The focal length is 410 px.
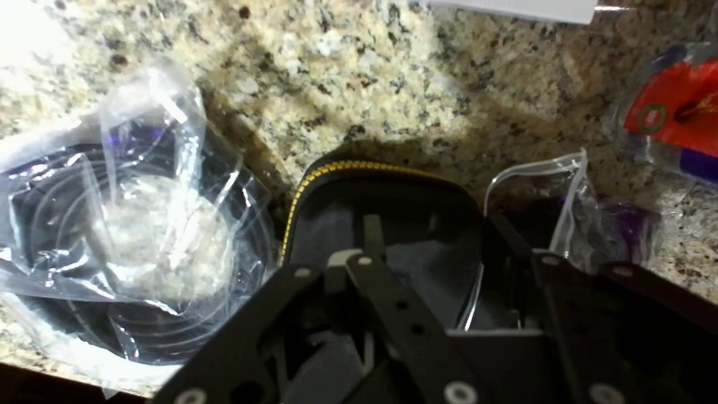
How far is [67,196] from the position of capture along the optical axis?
176mm

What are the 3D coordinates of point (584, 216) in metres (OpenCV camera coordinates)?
(0.127, 0.008, 0.235)

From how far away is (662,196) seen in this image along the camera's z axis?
0.282 metres

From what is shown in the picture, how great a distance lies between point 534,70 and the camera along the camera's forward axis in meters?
0.227

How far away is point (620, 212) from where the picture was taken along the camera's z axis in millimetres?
254

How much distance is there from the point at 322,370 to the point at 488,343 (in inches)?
5.27

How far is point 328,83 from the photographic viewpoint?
0.207 meters

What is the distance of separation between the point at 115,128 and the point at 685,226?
1.109ft

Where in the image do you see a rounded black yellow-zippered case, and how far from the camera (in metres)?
[418, 230], 0.187 metres

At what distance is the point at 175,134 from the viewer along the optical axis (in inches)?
6.63

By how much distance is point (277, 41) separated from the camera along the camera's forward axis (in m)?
0.195

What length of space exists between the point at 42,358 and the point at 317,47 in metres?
0.241

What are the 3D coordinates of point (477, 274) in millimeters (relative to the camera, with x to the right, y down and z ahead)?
(57, 35, 202)

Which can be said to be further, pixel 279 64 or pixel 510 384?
pixel 279 64

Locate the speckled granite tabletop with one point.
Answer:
(336, 83)

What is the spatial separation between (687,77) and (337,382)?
0.770 feet

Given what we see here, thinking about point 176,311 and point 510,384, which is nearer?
point 510,384

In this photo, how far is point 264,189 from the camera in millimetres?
203
